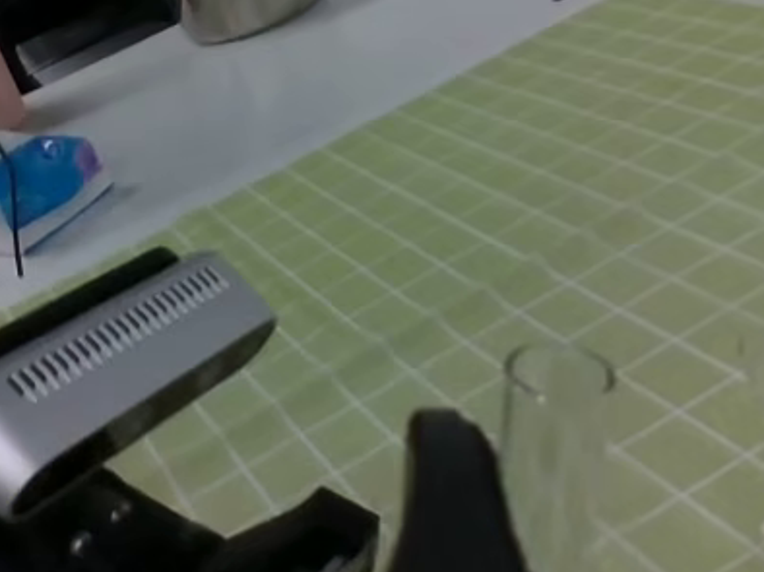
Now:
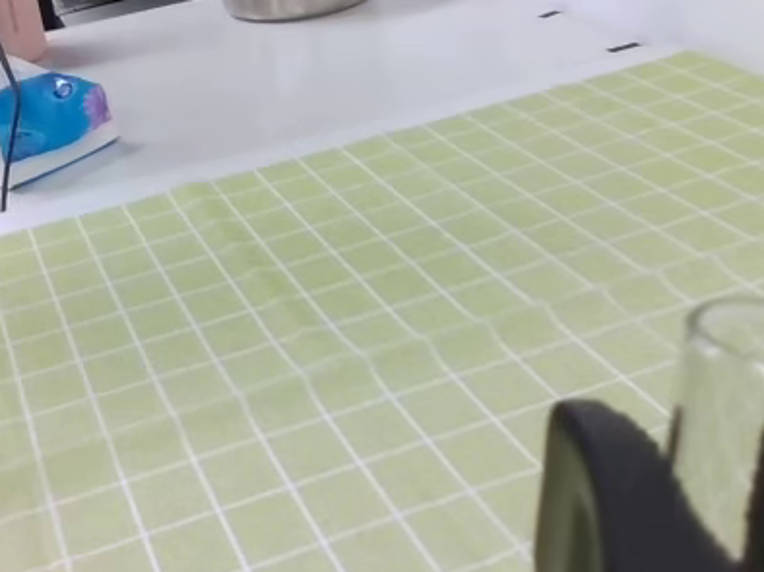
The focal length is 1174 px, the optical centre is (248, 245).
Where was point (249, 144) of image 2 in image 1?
[236, 164]
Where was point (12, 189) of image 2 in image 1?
[24, 253]
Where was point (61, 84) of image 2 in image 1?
[48, 145]
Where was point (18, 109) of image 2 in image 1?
[13, 178]
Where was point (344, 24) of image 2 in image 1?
[301, 28]
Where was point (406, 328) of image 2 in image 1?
[414, 306]
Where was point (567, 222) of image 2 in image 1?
[544, 174]
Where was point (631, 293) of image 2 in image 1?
[614, 228]
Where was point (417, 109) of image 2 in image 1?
[386, 96]
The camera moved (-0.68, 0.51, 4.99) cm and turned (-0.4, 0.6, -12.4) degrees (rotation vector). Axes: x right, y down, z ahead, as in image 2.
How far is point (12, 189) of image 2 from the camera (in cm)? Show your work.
Match in image 1: (24, 253)
Lens distortion: small
Without the rotation = (24, 253) rotated by (0.4, -0.6, 12.4) degrees = (16, 195)
Parallax in y = 195 - 189 = 6 px, too small to triangulate
Depth by eye ~ 106.0 cm
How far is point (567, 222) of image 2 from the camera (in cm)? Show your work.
Match in image 1: (544, 174)
Lens distortion: small
Without the rotation = (544, 174) rotated by (0.4, -0.6, 12.4) degrees = (540, 230)
Parallax in x = 540 - 567 = -27 px
Pixels from centre = 540 - 248 = 292 px
Depth = (focal length * move right - pixels from centre * move ahead) / parallax = (1174 * (-0.68) - 292 * 4.99) / (-27) = (-798.32 - 1457.08) / (-27) = -2255.4 / (-27) = 83.5 cm
